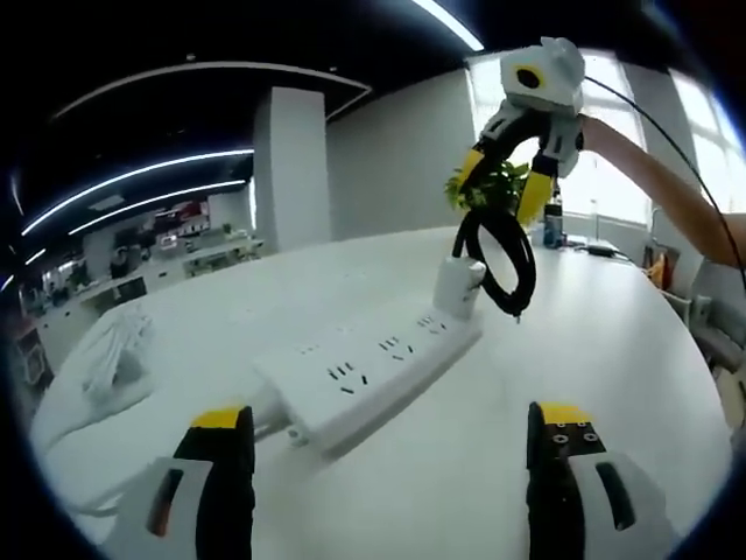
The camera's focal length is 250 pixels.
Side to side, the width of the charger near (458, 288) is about 3.9 cm.
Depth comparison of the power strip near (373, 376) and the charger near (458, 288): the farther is the charger.
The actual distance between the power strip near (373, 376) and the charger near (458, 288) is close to 11.1 cm.
